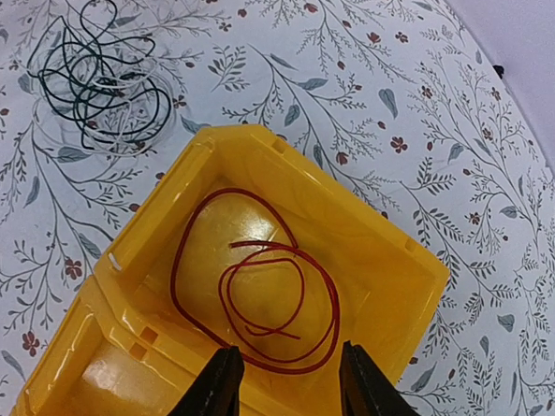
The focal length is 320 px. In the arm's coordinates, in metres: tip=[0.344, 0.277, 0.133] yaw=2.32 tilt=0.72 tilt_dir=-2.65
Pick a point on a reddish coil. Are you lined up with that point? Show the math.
Reddish coil: at (255, 329)
Going straight down, the gripper lands at: (250, 316)
Gap right in the image ≈ 0.004 m
Gap up in the image ≈ -0.009 m
Image right, in the arm's axes = (cos(yaw), sin(yaw)) = (cos(2.32), sin(2.32)) = (-0.681, 0.732)
Image up, in the arm's axes = (-sin(yaw), cos(yaw)) = (-0.732, -0.681)
Move = gap right × image right + gap up × image up = 0.004 × (-0.681, 0.732) + (-0.009) × (-0.732, -0.681) = (0.004, 0.009) m
New position = tip + move = (0.344, 0.277) + (0.004, 0.009) = (0.348, 0.286) m
Distance to move = √(0.004² + 0.009²) = 0.010 m
Lined up (within 0.02 m)? 0.010 < 0.02, so yes
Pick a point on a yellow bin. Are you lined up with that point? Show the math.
Yellow bin: at (113, 374)
Going straight down, the gripper lands at: (250, 316)
Gap right in the image ≈ -0.099 m
Gap up in the image ≈ -0.047 m
Image right, in the arm's axes = (cos(yaw), sin(yaw)) = (cos(2.32), sin(2.32)) = (-0.681, 0.732)
Image up, in the arm's axes = (-sin(yaw), cos(yaw)) = (-0.732, -0.681)
Move = gap right × image right + gap up × image up = -0.099 × (-0.681, 0.732) + (-0.047) × (-0.732, -0.681) = (0.102, -0.040) m
New position = tip + move = (0.344, 0.277) + (0.102, -0.040) = (0.446, 0.237) m
Distance to move = √(0.102² + (-0.040)²) = 0.110 m
Lined up (within 0.02 m)? 0.110 ≥ 0.02, so no
